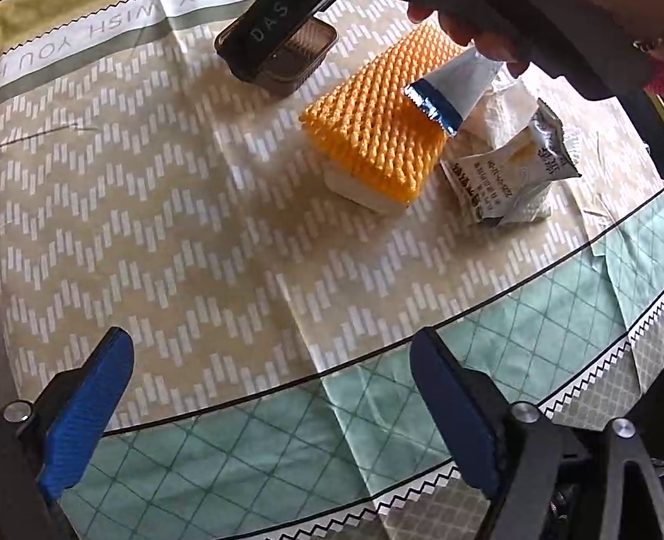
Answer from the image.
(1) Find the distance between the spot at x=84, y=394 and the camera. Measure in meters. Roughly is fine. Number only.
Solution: 0.08
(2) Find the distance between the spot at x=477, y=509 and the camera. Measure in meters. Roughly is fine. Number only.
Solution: 0.21
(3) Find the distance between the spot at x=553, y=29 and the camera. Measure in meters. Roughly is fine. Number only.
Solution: 0.12
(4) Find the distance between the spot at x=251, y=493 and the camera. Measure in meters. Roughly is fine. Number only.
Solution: 0.19
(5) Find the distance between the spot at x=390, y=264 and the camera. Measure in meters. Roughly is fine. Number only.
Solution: 0.23
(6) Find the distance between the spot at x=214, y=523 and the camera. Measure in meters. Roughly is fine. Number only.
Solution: 0.18
